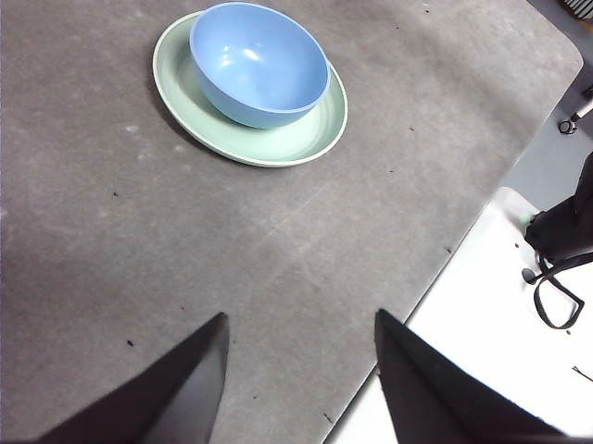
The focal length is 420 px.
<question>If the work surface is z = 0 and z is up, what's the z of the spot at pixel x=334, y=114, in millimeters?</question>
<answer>17</answer>
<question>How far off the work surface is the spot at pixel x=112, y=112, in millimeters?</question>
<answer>0</answer>
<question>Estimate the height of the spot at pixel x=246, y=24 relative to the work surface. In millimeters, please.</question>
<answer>43</answer>
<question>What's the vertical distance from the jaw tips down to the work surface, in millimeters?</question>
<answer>215</answer>
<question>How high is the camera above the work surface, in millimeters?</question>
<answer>329</answer>
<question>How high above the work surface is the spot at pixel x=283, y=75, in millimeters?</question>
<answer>19</answer>
